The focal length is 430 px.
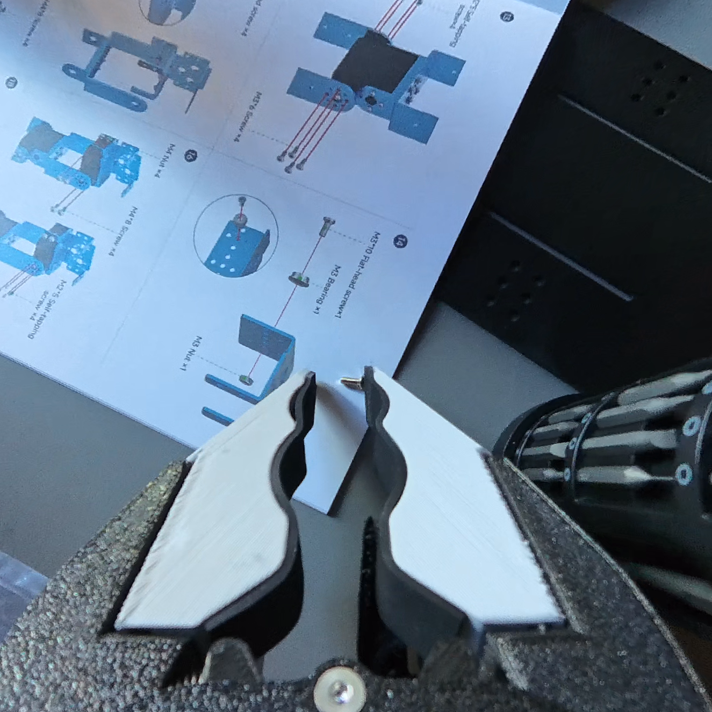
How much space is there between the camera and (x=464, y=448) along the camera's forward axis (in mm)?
95

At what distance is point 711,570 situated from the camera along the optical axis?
0.190ft

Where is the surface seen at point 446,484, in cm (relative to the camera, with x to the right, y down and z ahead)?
(1.8, 2.7, 8.5)

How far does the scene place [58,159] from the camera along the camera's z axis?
18.3 centimetres

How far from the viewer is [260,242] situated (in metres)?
0.17

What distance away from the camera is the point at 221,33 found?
192 mm

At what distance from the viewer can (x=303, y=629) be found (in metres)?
0.13

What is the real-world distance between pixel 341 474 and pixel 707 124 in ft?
0.61

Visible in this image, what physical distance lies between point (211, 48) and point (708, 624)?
0.24 metres

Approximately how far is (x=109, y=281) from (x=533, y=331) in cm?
15.8

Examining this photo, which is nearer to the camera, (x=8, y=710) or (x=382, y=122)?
(x=8, y=710)

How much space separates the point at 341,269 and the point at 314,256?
0.038 feet

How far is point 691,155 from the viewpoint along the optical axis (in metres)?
0.17

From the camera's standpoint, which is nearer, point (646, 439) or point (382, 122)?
point (646, 439)

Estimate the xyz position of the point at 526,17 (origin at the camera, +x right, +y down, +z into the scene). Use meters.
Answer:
(0.064, -0.124, 0.186)

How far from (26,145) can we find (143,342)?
9.8cm

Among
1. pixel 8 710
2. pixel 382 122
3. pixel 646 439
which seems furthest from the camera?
pixel 382 122

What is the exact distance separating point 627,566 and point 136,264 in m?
0.18

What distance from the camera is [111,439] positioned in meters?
0.15

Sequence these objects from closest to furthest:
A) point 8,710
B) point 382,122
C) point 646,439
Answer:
point 8,710 < point 646,439 < point 382,122

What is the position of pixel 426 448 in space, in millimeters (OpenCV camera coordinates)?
(16, 22, 95)

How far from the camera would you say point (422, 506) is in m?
0.08
